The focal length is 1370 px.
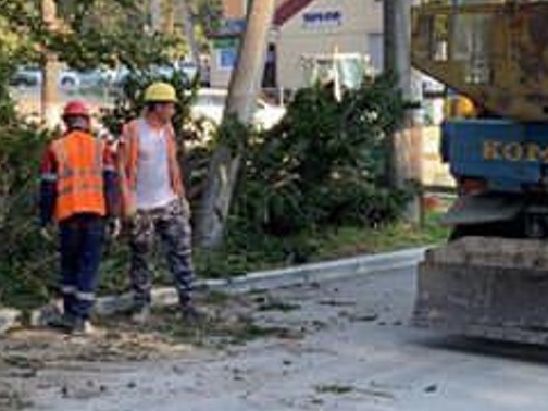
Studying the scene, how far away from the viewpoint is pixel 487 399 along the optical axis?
8.46m

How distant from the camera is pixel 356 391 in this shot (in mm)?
8601

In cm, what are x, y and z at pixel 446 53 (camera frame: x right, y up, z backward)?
(122, 107, -988)

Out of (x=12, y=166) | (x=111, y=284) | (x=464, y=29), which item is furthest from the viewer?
(x=12, y=166)

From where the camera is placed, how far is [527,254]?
9.48m

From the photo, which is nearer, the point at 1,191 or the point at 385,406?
the point at 385,406

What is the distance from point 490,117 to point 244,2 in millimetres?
51366

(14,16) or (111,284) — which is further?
(14,16)

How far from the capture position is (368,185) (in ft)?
50.6

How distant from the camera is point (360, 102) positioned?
15.1 m

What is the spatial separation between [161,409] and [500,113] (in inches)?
128

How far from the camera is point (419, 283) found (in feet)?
32.6

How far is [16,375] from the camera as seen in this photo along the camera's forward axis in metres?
8.78

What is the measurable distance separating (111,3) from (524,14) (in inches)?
344

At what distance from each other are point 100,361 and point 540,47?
143 inches

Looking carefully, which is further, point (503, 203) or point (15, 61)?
point (15, 61)

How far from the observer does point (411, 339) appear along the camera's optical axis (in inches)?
405

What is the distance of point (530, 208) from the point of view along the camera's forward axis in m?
10.0

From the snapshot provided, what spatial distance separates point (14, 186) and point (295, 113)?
323 cm

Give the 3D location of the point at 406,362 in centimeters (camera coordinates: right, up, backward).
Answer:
(91, -108, -949)

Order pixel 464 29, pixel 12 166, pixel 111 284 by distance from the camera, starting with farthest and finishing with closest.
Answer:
pixel 12 166, pixel 111 284, pixel 464 29

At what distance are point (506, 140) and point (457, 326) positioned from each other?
4.40ft

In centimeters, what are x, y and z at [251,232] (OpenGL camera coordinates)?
(-23, -27, -1409)
